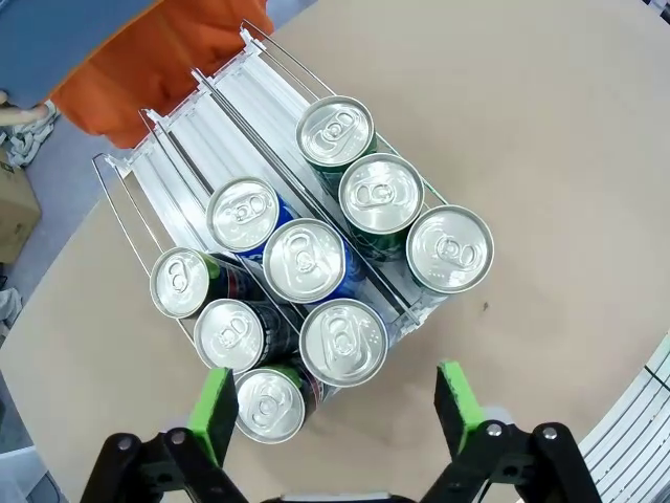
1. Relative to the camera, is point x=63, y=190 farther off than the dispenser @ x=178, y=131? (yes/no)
yes
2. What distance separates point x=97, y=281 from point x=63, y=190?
162.1 centimetres
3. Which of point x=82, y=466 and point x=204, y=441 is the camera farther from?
point x=82, y=466
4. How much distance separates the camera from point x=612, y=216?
32.7 centimetres
